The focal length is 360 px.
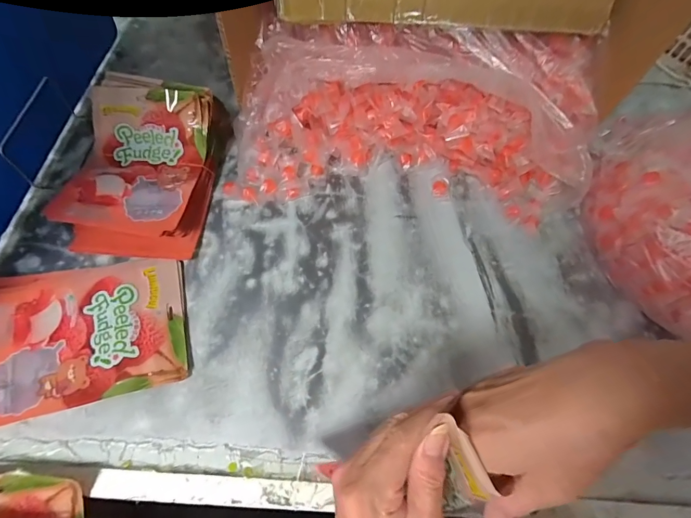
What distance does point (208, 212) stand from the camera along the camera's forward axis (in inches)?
20.32

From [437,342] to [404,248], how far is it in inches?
5.40

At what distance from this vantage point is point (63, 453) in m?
0.37

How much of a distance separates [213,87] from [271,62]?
0.23m

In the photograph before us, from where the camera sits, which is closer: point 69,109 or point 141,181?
point 141,181

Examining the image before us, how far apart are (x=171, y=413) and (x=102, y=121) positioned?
1.339 feet

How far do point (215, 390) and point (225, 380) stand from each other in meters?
0.01

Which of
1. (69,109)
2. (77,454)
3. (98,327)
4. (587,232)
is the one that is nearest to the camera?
(77,454)

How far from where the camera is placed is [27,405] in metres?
0.38

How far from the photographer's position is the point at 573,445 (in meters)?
0.19

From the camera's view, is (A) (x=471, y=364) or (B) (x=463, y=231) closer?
(A) (x=471, y=364)

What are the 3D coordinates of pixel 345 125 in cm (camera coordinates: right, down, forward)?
(0.0, -19.6, 53.2)

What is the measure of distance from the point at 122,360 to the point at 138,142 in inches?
11.99

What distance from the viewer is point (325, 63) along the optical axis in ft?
1.39

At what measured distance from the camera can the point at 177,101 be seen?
493 mm

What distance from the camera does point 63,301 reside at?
1.426 feet

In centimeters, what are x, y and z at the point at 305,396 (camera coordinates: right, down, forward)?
(-4.6, 15.5, 40.9)

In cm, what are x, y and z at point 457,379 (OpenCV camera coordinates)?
(13.3, 14.3, 42.8)

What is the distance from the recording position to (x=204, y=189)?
0.51 metres

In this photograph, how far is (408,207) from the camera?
1.783ft

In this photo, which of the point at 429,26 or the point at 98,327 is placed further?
the point at 429,26

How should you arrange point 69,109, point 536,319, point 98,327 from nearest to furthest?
point 98,327 < point 536,319 < point 69,109

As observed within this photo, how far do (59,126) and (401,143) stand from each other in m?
0.53
